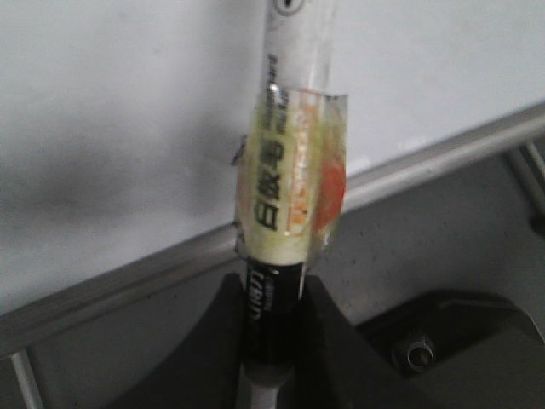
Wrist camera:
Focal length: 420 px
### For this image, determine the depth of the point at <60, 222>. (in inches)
Roughly 6.0in from the viewpoint.

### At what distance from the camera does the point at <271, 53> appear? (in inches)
Maybe 3.4in.

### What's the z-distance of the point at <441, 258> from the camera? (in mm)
I'd say 1022mm.

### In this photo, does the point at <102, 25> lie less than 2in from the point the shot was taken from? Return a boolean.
False

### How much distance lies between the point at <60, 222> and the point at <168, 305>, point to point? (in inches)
approx 35.9in

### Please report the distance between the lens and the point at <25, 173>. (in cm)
Looks like 13.6cm.

